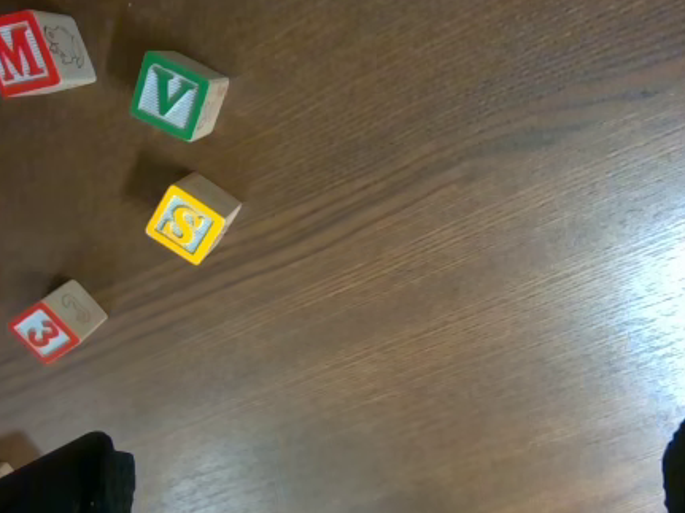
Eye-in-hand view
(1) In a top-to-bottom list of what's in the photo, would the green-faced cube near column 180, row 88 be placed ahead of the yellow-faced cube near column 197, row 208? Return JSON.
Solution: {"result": "yes"}
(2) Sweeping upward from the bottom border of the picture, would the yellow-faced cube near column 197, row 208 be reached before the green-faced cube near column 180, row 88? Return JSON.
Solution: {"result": "yes"}
